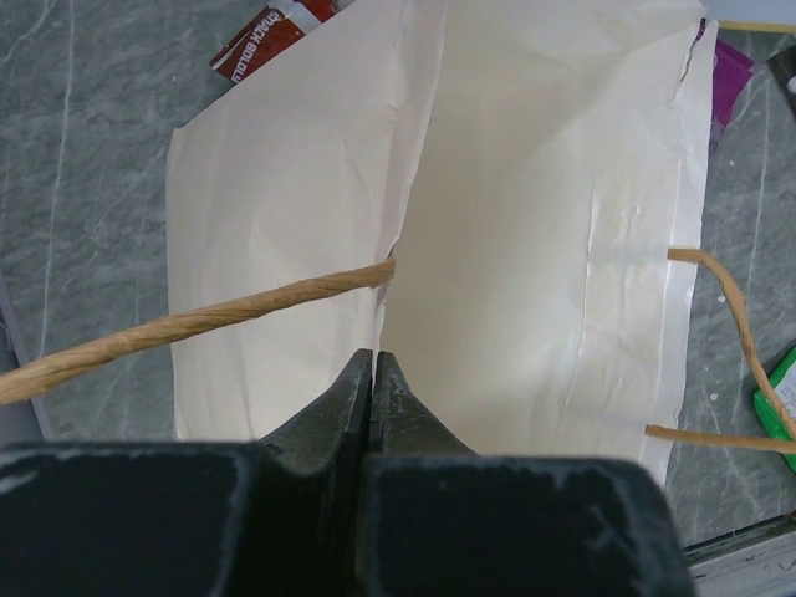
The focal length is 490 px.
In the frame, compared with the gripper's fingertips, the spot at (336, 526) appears lower.
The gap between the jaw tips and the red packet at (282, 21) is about 35 cm.
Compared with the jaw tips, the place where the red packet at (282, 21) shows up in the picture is higher.
